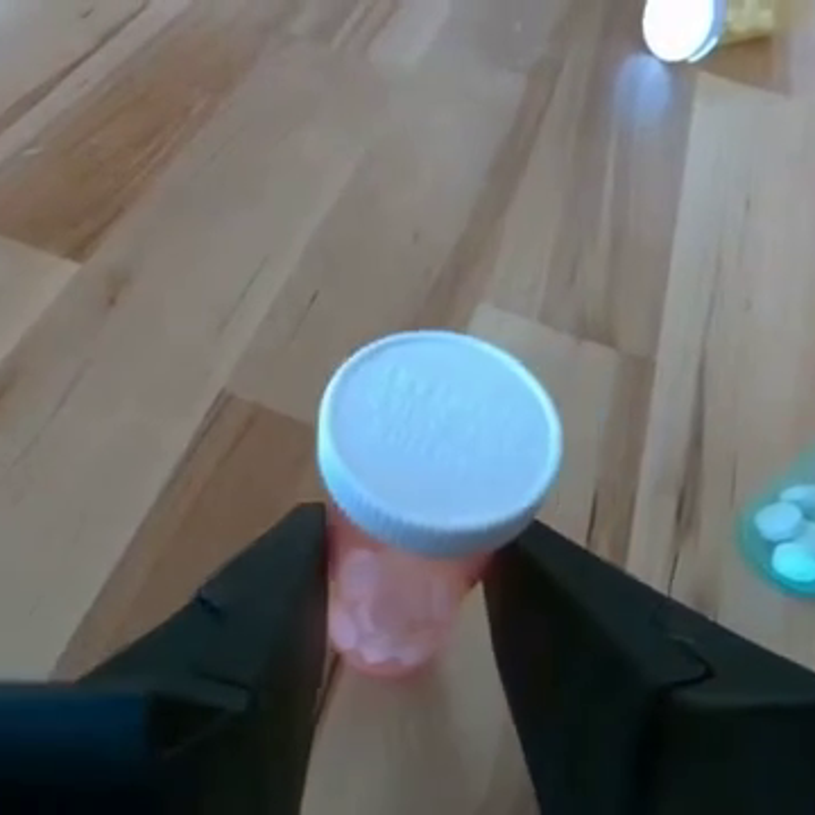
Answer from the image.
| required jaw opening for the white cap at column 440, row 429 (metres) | 0.026 |
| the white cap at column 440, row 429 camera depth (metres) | 0.079 |
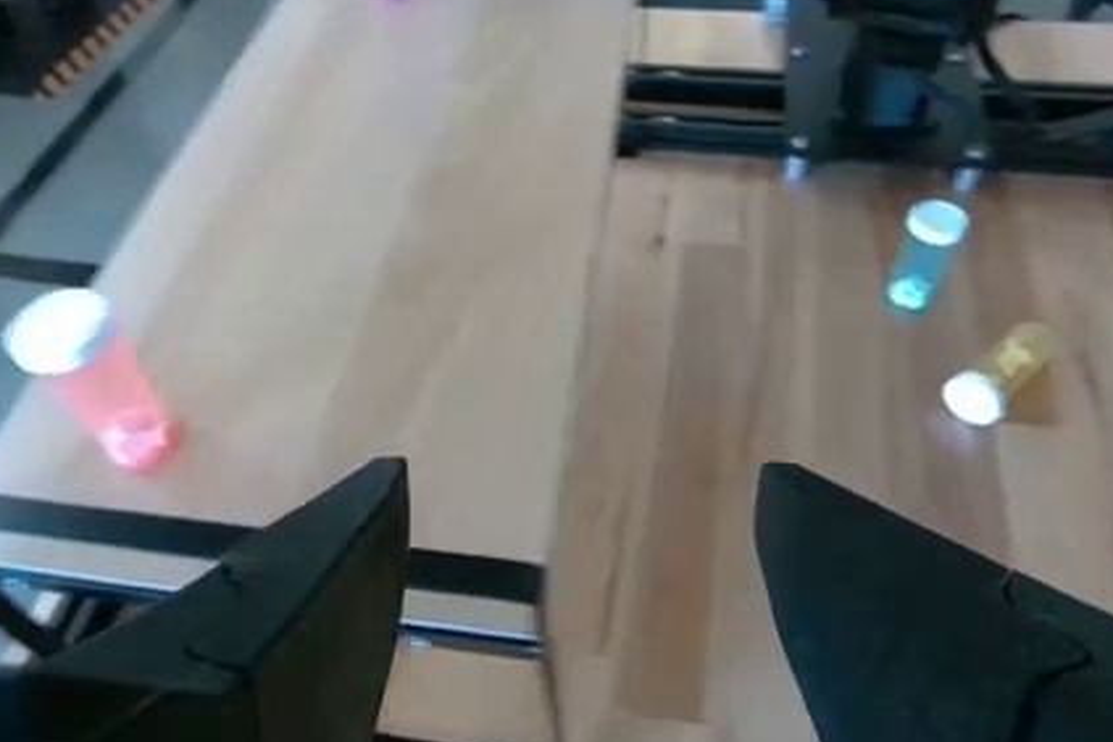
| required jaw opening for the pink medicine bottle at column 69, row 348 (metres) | 0.026 |
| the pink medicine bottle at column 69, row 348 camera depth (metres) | 0.237 |
